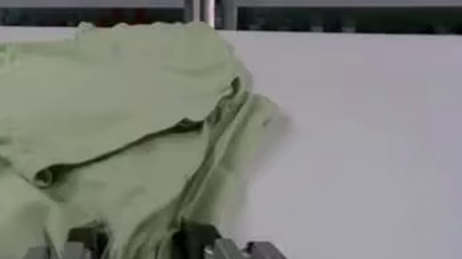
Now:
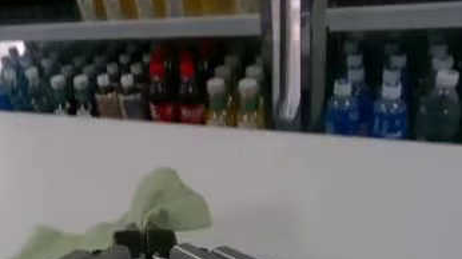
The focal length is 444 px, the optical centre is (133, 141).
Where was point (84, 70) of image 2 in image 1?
hidden
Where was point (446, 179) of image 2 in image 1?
[295, 47]
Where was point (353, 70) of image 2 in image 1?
hidden
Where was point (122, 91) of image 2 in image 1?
hidden
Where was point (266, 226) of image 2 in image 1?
[188, 67]
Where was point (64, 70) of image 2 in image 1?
hidden
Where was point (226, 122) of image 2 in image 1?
hidden
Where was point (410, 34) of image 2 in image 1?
[298, 19]
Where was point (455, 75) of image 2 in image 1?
hidden
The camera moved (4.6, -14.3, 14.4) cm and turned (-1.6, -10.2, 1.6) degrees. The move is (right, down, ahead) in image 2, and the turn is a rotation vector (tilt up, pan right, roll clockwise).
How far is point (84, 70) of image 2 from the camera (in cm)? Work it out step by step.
Same point in image 1: hidden, so can't triangulate
Depth ≈ 117.9 cm
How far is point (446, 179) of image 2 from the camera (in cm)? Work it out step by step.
Same point in image 1: (295, 47)
Lens distortion: small
Corrected for the turn = (295, 47) rotated by (1.6, 10.2, -1.6) degrees = (390, 19)
Parallax in y = 19 − 179 = -160 px
Pixels from centre = 19 − 141 = -122 px
Depth = (focal length × move down − pixels from centre × move ahead) / parallax = (444 × (-14.3) − (-122) × 14.4) / (-160) = (-6349.2 − (-1756.8)) / (-160) = -4592.4 / (-160) = 28.7 cm
